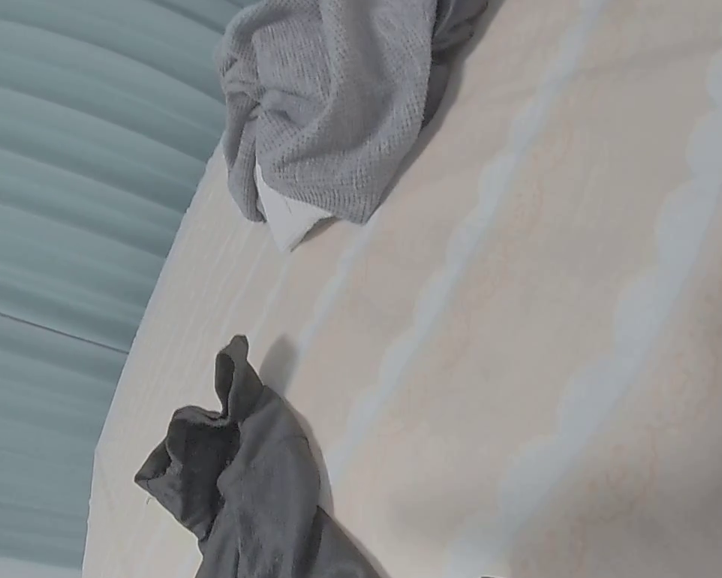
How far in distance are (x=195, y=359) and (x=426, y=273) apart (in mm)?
316

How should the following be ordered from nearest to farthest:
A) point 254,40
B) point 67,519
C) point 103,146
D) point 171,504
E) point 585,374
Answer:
point 585,374, point 171,504, point 254,40, point 103,146, point 67,519

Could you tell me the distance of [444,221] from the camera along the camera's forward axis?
0.179 metres

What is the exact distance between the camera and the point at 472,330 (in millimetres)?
142

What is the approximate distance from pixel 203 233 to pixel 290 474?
0.589 m

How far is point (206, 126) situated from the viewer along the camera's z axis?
126.5cm

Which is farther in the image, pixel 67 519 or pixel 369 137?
pixel 67 519

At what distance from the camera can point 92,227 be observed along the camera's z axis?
1.179 metres

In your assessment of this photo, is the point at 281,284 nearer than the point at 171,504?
No

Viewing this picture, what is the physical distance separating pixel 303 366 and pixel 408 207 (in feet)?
0.337

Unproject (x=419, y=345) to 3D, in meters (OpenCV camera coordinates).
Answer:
(0.024, 0.022, 0.158)

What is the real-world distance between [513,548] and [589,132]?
0.468 feet

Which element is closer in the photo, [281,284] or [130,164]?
[281,284]

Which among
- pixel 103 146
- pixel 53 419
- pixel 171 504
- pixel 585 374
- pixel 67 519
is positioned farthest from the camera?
pixel 67 519

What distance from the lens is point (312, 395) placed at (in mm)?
198

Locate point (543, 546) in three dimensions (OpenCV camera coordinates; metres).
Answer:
(0.053, 0.065, 0.087)

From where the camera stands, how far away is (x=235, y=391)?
7.85 inches

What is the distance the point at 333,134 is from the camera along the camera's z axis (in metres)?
0.203

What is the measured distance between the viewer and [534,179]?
0.491 ft

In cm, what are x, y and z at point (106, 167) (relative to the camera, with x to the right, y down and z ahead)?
(-81.9, -45.7, 114.9)

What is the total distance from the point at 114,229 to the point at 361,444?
139.2 cm

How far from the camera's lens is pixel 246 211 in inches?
14.33

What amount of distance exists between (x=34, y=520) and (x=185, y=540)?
6.923 ft
